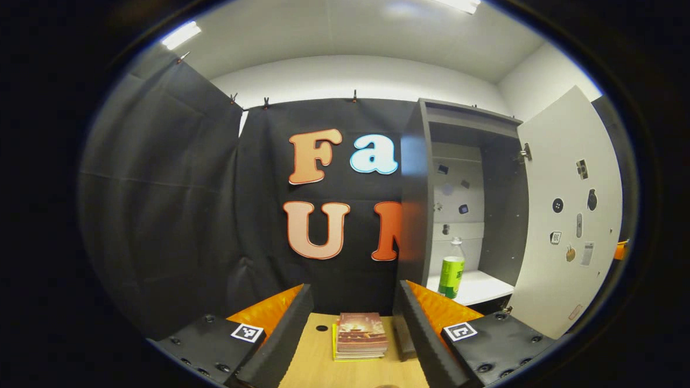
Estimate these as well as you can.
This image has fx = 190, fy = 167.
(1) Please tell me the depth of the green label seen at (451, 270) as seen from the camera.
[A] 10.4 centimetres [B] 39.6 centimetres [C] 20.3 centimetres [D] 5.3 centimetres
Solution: [B] 39.6 centimetres
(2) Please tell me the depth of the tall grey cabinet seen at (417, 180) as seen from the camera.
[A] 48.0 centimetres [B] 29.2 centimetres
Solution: [A] 48.0 centimetres
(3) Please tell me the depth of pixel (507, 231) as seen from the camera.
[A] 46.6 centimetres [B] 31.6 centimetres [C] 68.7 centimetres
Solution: [A] 46.6 centimetres
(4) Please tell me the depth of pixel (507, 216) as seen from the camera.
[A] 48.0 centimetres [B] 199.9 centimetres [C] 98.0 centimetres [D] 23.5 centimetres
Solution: [A] 48.0 centimetres
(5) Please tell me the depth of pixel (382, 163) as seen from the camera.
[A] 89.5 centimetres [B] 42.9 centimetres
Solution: [A] 89.5 centimetres
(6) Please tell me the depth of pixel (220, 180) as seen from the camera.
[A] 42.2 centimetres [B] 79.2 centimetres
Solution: [B] 79.2 centimetres
